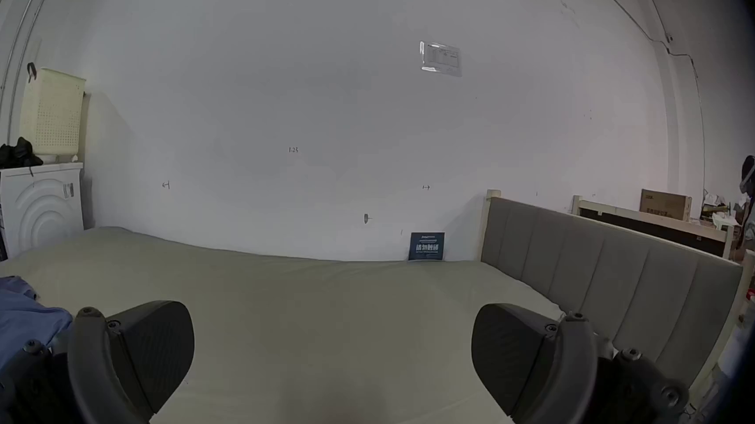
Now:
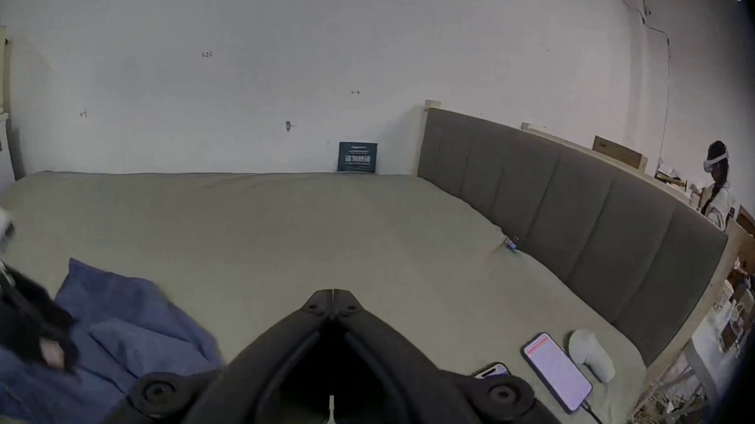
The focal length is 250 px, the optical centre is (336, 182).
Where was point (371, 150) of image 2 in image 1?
[439, 239]
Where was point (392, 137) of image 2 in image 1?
[458, 226]
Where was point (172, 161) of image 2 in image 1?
[254, 243]
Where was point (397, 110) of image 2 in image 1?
[462, 201]
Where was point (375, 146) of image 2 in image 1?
[442, 235]
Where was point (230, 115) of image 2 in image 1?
[313, 207]
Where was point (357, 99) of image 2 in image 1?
[427, 193]
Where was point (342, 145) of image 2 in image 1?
[413, 235]
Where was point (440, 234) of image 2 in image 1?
hidden
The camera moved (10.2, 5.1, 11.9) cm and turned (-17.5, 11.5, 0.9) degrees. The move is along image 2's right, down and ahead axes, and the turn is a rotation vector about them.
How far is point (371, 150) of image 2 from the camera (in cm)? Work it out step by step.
Same point in image 1: (439, 239)
Lens distortion: too large to triangulate
Depth: about 111.4 cm
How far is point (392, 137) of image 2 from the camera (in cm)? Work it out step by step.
Same point in image 1: (458, 226)
Lens distortion: too large to triangulate
Depth: about 111.9 cm
